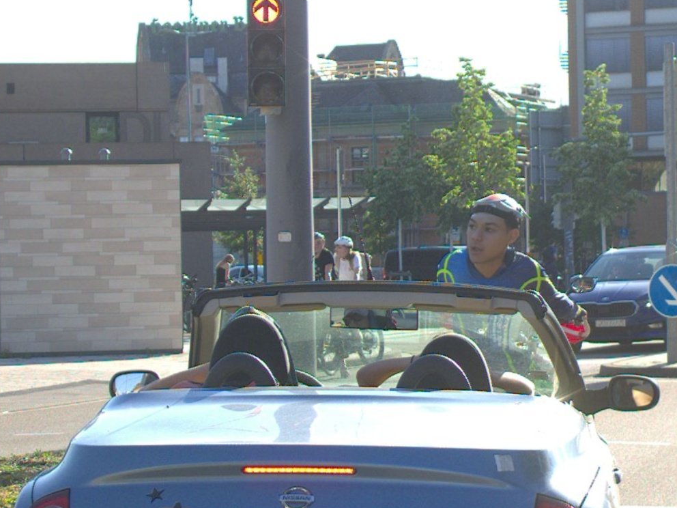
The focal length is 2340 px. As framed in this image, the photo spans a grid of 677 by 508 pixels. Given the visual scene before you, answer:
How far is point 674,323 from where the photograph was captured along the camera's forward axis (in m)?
31.9

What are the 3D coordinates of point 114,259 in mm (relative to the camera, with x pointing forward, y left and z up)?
(34723, 3325, -83)

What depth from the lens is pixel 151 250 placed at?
114 ft

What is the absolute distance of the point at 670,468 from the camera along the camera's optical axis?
1600cm

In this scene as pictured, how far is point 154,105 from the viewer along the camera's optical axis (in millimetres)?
72800

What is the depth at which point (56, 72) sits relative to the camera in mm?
72230

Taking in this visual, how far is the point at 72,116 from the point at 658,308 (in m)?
42.8

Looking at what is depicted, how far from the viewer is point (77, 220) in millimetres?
34617

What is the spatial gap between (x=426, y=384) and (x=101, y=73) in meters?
66.0

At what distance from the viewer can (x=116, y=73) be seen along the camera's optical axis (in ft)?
238

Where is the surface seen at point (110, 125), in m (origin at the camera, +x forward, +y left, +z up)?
(72.73, 7.09, 3.94)

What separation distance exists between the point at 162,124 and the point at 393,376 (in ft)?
216

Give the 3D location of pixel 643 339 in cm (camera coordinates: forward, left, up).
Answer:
(3196, -418, -117)

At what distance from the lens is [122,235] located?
114 feet

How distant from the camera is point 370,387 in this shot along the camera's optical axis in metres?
7.25

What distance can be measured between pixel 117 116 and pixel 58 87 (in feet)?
6.76

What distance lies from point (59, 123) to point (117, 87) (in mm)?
2123
